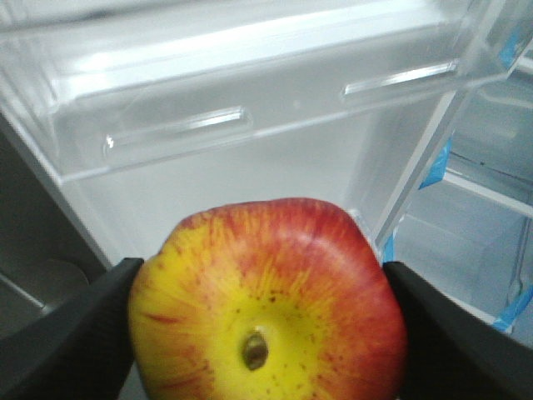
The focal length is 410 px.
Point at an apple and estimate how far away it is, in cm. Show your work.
Pixel: (263, 300)
Endpoints: (129, 299), (395, 299)
Size in the image = 395 - 129 = 266 px
Actual size: about 6.4 cm
Distance from the camera = focal length * actual size / size in the image = 410 * 6.4 / 266 = 9.9 cm
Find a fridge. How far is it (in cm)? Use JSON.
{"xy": [152, 112], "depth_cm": 23.6}
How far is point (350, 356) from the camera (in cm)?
9.2
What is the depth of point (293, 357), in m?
0.093
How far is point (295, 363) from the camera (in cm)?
9.2
